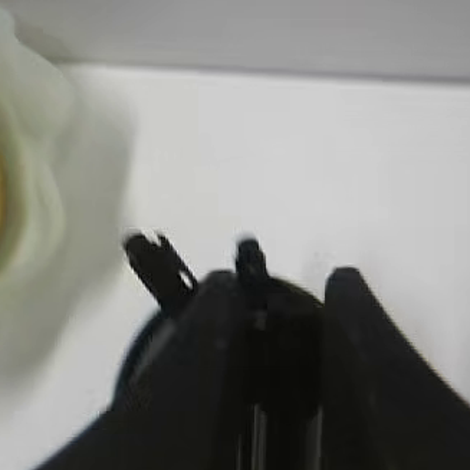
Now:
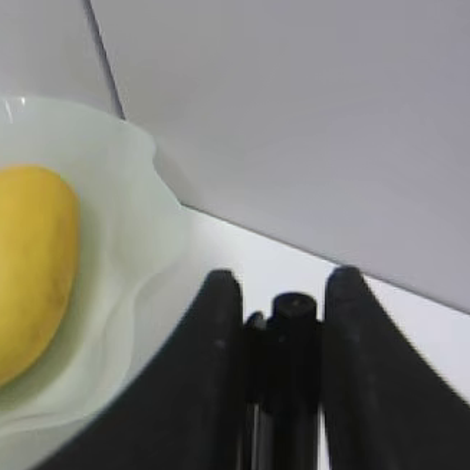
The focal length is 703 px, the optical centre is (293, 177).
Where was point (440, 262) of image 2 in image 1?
[294, 38]
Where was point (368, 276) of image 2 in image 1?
[246, 69]
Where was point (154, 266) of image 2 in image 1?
[56, 126]
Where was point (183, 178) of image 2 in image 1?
[56, 38]
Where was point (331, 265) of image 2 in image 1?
[212, 70]
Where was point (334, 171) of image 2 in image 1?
out of view
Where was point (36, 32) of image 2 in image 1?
out of view
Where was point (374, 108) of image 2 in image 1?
out of view
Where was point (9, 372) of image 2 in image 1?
out of view
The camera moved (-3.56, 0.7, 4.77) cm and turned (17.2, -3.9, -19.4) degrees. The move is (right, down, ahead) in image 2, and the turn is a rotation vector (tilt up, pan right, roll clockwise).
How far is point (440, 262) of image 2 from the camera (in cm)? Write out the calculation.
Match in image 1: (294, 38)
Lens distortion: small
Corrected for the turn = (294, 38) rotated by (-17.2, 3.9, 19.4) degrees = (351, 263)
Shift in x = 351 - 440 = -89 px
Pixels from centre = 351 - 293 = 58 px
Depth = (focal length * move right - pixels from centre * move ahead) / shift = (703 * (-3.56) - 58 * 4.77) / (-89) = (-2502.68 - 276.66) / (-89) = -2779.34 / (-89) = 31.2 cm
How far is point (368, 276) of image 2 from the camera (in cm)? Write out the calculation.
Match in image 1: (246, 69)
Lens distortion: small
Corrected for the turn = (246, 69) rotated by (-17.2, 3.9, 19.4) degrees = (296, 276)
Shift in x = 296 - 368 = -72 px
Pixels from centre = 296 - 293 = 3 px
Depth = (focal length * move right - pixels from centre * move ahead) / shift = (703 * (-3.56) - 3 * 4.77) / (-72) = (-2502.68 - 14.31) / (-72) = -2516.99 / (-72) = 35.0 cm
